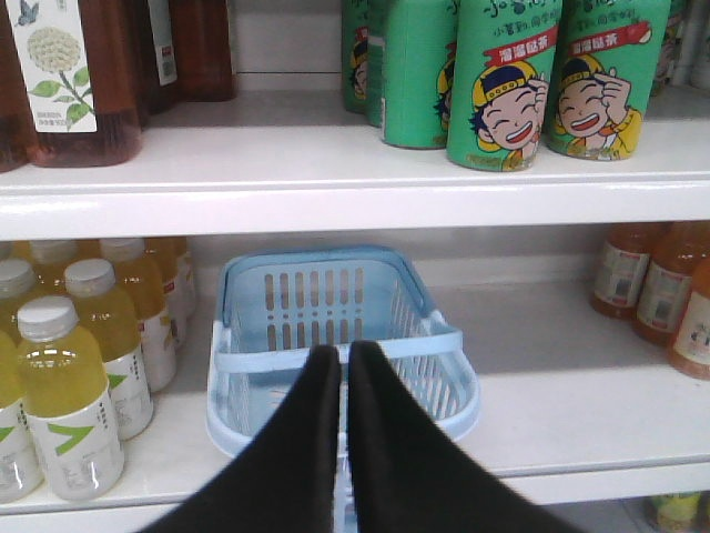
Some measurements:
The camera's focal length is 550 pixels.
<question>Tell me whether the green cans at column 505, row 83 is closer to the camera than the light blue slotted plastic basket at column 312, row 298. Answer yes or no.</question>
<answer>Yes</answer>
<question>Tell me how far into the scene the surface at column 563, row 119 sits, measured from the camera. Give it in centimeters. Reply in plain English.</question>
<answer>The depth of the surface at column 563, row 119 is 42.2 cm.</answer>
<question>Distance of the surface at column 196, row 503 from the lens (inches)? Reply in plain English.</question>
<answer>In camera coordinates, the surface at column 196, row 503 has a depth of 2.5 in.</answer>
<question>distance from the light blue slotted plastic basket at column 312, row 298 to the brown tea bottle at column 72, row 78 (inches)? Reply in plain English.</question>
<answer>The light blue slotted plastic basket at column 312, row 298 and the brown tea bottle at column 72, row 78 sit about 13.2 in from each other.</answer>
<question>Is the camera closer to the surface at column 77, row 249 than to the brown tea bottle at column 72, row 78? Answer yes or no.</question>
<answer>No</answer>
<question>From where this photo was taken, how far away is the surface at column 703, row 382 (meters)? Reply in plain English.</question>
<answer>From where the picture was taken, the surface at column 703, row 382 is about 0.634 m away.</answer>
